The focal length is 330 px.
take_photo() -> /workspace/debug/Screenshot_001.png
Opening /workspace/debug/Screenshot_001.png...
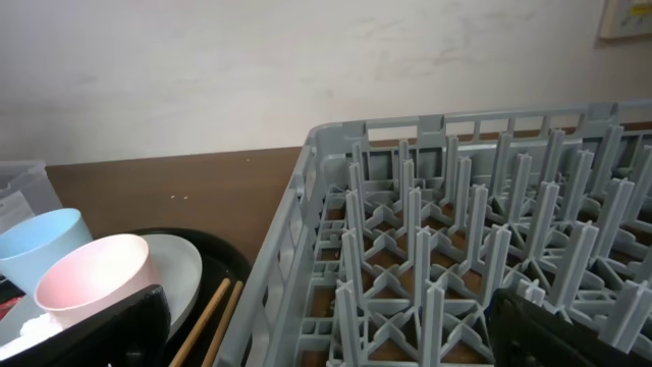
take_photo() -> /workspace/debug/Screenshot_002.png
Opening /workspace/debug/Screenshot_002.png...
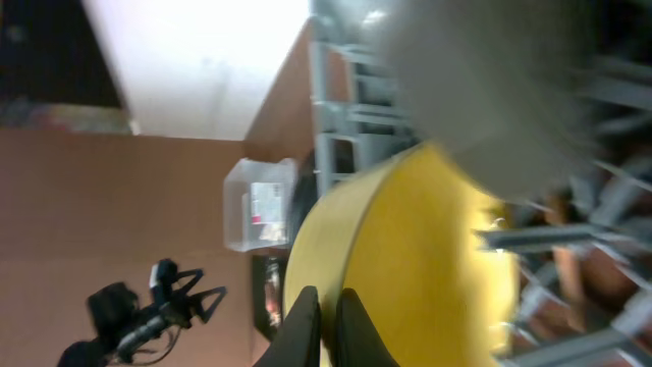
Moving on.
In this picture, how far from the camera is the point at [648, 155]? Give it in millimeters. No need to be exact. about 157 millimeters
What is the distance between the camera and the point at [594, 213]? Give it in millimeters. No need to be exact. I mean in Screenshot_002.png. about 175 millimeters
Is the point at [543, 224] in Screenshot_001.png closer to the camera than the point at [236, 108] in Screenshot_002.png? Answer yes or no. yes
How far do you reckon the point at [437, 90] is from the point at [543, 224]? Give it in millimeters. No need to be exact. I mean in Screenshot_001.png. about 351 millimeters
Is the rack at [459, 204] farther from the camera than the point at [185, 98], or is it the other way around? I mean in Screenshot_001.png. the point at [185, 98]
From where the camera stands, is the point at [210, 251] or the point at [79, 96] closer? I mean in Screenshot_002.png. the point at [79, 96]
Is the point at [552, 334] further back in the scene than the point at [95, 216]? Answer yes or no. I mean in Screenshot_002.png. no
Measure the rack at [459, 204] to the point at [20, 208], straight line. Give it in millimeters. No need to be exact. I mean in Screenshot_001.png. about 522 millimeters
